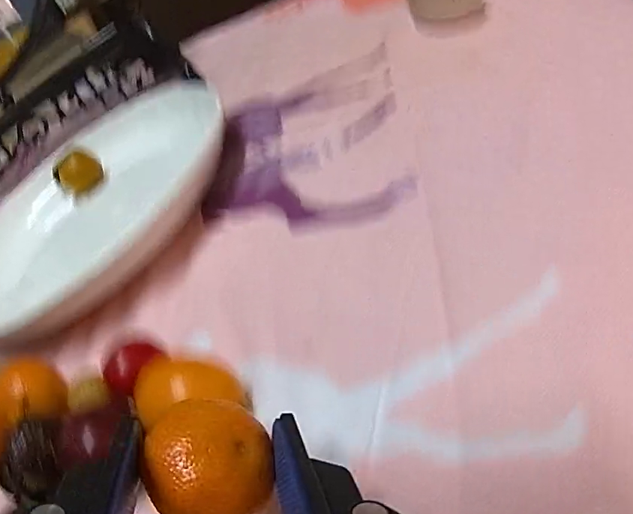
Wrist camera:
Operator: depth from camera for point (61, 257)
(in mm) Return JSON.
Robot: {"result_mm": 293}
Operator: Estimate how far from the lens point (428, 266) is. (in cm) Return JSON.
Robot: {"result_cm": 18.0}
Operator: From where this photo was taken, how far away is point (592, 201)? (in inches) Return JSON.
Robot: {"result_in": 6.6}
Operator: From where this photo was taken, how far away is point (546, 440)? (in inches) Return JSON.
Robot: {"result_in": 4.7}
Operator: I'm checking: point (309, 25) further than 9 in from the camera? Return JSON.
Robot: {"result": true}
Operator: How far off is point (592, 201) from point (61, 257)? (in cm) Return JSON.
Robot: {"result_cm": 32.3}
